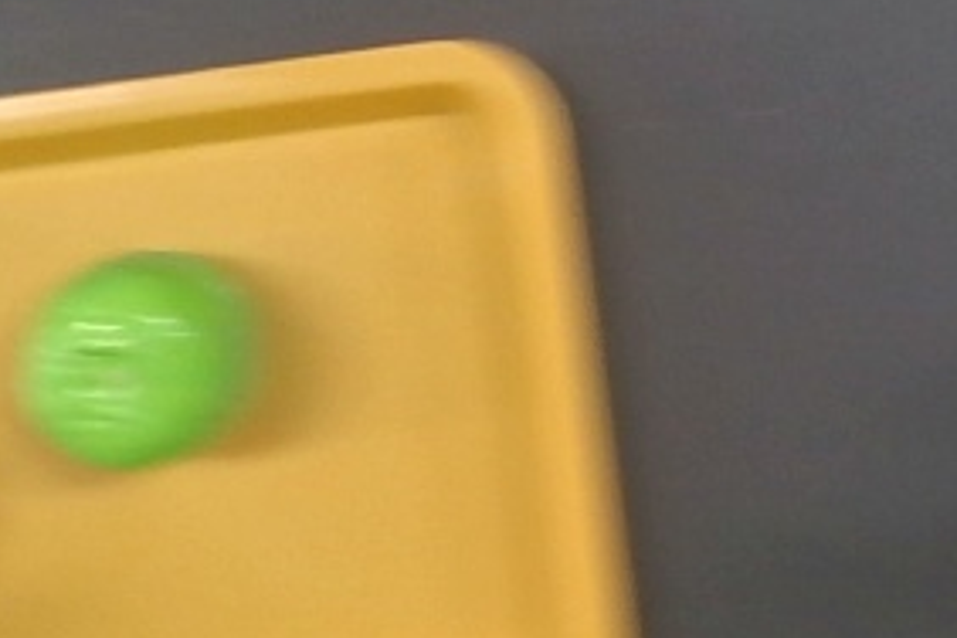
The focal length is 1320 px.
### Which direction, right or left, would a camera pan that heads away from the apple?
Right

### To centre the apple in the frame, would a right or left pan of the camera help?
Left

